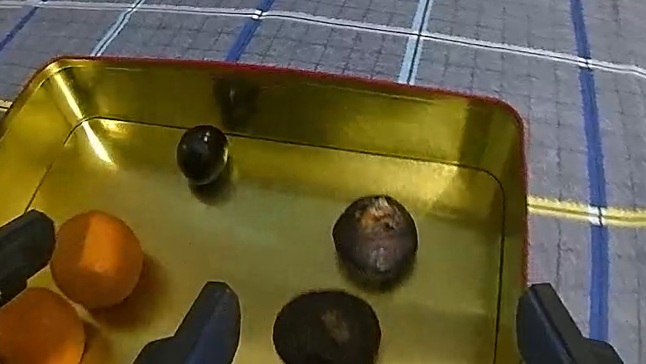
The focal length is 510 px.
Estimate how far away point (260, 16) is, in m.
0.32
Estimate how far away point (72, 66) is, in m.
0.22
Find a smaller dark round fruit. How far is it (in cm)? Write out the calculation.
Location: (327, 332)
Edge pixels: (280, 312), (374, 361)
Span in the image = sqrt((374 - 280)^2 + (361 - 312)^2) = 106 px
True span ≈ 3.7 cm
Depth = focal length * true span / span in the image = 510 * 3.7 / 106 = 17.8 cm
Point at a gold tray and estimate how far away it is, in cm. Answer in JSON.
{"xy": [92, 130], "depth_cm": 25.2}
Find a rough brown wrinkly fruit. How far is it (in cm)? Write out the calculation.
Location: (378, 231)
Edge pixels: (360, 198), (394, 283)
Span in the image = sqrt((394 - 360)^2 + (283 - 198)^2) = 92 px
True span ≈ 3.7 cm
Depth = focal length * true span / span in the image = 510 * 3.7 / 92 = 20.5 cm
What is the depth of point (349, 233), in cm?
19.8
